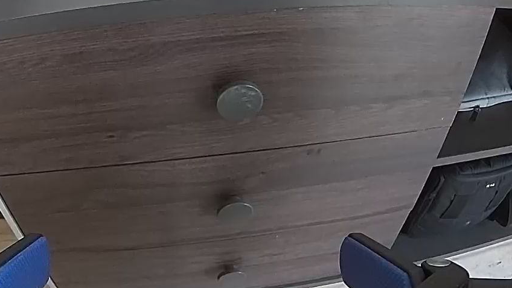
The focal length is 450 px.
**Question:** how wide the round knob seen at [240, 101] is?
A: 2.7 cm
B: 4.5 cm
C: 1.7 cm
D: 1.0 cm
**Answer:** B

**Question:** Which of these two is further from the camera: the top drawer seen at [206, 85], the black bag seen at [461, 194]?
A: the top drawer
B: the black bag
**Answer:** B

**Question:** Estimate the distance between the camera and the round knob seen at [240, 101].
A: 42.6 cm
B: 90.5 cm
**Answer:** A

